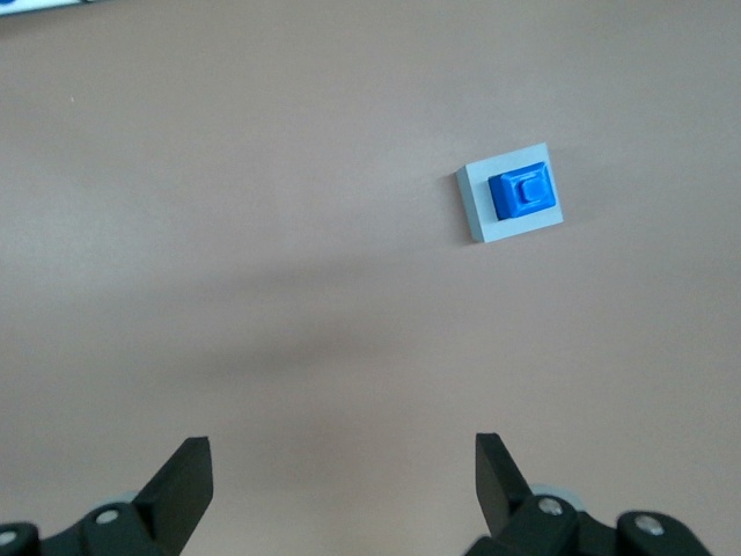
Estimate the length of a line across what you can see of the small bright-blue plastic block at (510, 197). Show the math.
Real size ~ 8.7 cm
Edges: (500, 157), (520, 233)
Apparent size = sqrt((520 - 500)**2 + (233 - 157)**2) = 79 px
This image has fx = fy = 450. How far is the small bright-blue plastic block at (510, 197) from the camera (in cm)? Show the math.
Distance = focal length * real size / apparent size = 450 * 8.7 / 79 = 49.6 cm
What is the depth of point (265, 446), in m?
0.622
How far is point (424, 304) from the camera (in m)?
0.592
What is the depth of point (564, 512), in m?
0.092
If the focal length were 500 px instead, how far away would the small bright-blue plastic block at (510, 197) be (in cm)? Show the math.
Distance = focal length * real size / apparent size = 500 * 8.7 / 79 = 55.1 cm
